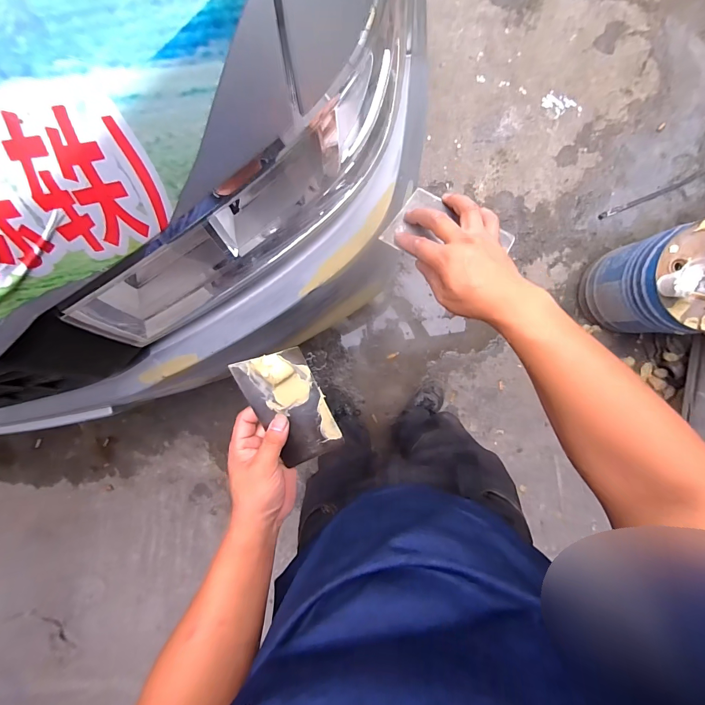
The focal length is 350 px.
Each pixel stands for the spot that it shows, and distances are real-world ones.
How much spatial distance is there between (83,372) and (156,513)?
3.871 feet

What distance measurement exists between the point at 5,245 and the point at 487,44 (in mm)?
1486

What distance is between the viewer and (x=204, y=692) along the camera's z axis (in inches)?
12.43

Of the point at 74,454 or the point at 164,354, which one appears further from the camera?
the point at 74,454

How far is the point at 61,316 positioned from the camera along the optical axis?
301 mm

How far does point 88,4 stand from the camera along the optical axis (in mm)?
174

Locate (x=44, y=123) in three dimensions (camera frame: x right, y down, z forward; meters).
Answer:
(-0.169, -0.126, 0.193)

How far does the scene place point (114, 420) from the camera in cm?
127.7

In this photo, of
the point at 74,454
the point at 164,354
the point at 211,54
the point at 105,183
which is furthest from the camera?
the point at 74,454

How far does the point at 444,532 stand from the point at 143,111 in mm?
399

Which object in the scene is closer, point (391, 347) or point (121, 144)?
point (121, 144)

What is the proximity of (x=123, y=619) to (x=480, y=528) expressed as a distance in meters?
1.644

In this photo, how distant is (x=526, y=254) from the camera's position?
1171 mm

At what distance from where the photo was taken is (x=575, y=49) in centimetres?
114.1

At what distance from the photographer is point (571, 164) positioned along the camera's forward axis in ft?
3.793

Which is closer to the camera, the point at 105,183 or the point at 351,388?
the point at 105,183

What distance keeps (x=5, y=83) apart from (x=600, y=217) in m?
1.444

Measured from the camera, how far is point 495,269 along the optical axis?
34.4cm

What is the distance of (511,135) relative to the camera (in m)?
1.167

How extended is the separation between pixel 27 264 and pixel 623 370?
0.467m

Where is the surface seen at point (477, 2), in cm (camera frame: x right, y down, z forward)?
(40.9, -114.5, 115.2)

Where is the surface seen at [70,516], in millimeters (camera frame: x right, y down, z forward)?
(-1149, 669, 1432)

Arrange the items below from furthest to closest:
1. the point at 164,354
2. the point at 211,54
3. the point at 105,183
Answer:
1. the point at 164,354
2. the point at 105,183
3. the point at 211,54
